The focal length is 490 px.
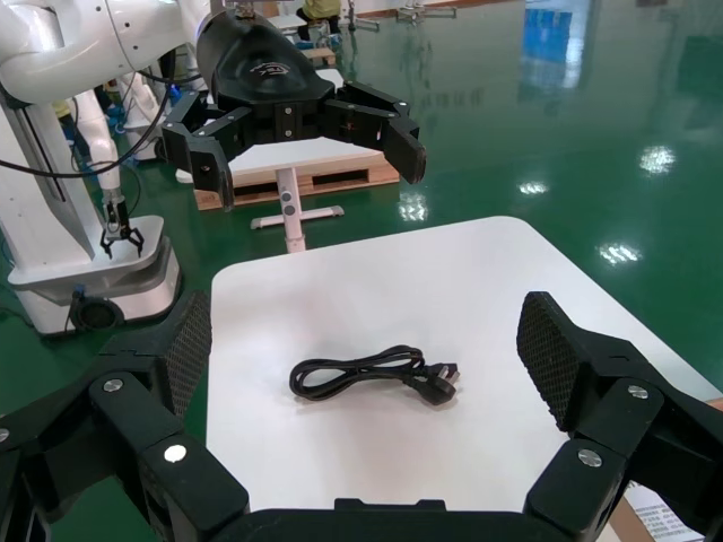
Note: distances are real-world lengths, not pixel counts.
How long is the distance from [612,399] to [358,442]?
0.474 metres

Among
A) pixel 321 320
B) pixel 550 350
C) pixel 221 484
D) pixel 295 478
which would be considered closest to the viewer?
pixel 221 484

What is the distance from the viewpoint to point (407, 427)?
556mm

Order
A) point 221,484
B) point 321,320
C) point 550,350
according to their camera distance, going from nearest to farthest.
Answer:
point 221,484 → point 550,350 → point 321,320

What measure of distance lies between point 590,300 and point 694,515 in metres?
0.715

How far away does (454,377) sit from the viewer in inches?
23.81

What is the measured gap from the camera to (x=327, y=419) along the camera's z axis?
1.855 ft

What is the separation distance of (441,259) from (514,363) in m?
0.262

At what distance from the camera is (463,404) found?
58.3 centimetres

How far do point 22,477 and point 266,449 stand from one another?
48.2cm

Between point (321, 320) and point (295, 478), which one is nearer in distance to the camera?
point (295, 478)

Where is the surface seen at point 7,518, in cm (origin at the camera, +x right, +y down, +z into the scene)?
(-5.1, 3.6, 6.8)

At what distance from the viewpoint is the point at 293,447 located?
0.533 meters

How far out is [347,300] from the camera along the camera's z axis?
2.483ft

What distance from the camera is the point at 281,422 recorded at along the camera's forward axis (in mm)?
561

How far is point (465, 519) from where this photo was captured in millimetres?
67

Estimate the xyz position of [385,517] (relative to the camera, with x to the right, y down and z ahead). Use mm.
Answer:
(3, 34, 67)

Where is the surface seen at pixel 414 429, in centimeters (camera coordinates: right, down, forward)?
(5.8, 17.8, 55.4)

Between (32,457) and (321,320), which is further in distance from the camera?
(321,320)

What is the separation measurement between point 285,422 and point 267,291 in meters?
0.267

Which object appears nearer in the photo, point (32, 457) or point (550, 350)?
point (32, 457)

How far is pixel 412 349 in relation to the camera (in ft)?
2.016

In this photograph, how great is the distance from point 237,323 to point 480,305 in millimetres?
361
